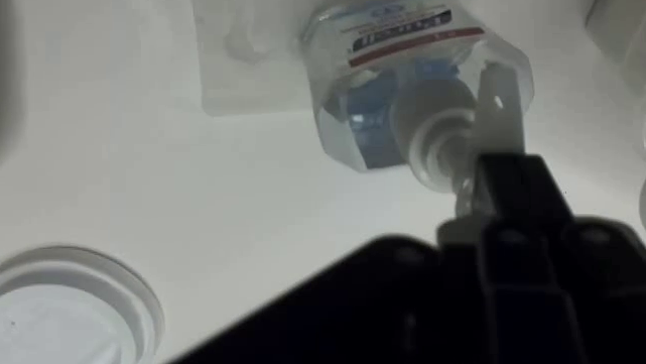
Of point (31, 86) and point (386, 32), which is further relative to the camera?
point (31, 86)

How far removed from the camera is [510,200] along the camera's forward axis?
0.464ft

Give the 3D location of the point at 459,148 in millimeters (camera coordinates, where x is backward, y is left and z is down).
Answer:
(-186, -35, -9)

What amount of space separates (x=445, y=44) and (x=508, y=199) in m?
0.10

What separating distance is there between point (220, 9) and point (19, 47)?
0.286 ft

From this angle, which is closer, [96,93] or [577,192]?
[96,93]

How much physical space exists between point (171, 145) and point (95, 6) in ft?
0.23

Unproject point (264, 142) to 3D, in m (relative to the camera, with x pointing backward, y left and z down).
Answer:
(-0.351, 0.027, -0.019)

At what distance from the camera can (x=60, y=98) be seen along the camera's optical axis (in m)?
0.34

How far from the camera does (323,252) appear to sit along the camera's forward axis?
379mm

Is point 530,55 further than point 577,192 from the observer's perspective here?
No

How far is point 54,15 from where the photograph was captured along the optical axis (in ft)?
1.05

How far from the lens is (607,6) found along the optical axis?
31.7cm

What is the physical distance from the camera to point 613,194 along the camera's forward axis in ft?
1.23

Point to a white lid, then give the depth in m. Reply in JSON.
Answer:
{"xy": [60, 327], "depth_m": 0.368}

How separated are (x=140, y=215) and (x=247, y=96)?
0.08m

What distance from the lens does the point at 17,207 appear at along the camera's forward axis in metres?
0.36

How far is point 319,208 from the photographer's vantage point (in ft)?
1.21
